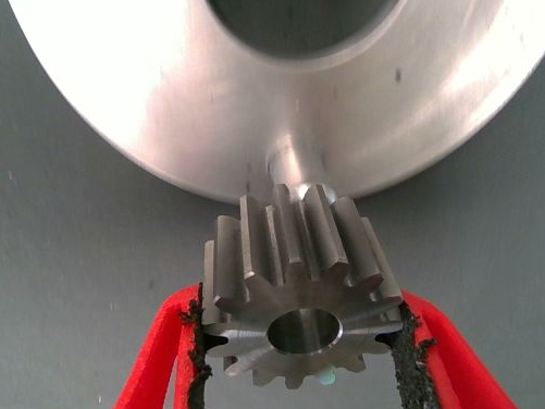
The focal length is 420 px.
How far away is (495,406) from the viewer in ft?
0.22

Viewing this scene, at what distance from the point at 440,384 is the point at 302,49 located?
83mm

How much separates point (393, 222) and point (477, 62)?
0.189ft

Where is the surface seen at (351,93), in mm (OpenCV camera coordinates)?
(21, -30, 114)

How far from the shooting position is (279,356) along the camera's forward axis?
9.1cm

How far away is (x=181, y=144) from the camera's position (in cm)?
11.8

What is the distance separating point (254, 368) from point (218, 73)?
0.07 meters

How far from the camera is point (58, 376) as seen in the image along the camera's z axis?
176mm

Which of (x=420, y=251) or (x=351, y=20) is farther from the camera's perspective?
(x=420, y=251)

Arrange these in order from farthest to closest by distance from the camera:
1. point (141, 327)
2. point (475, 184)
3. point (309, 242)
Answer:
point (141, 327) → point (475, 184) → point (309, 242)

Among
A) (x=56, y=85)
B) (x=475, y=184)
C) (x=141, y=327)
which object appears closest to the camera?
(x=56, y=85)

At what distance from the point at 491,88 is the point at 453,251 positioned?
0.215 feet

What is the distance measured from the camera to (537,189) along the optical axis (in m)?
0.15

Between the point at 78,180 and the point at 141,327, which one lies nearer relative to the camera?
the point at 78,180

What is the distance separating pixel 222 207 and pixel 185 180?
0.68 inches

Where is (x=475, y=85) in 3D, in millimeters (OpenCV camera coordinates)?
(55, -32, 116)

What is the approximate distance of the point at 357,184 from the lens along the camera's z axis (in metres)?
0.13

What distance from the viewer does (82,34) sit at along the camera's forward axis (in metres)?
0.10

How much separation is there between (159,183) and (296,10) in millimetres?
63

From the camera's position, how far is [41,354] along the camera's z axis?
0.547 ft

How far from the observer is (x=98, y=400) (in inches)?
7.41

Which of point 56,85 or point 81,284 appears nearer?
point 56,85

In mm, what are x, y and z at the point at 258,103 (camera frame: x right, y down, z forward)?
(-4, -27, 114)
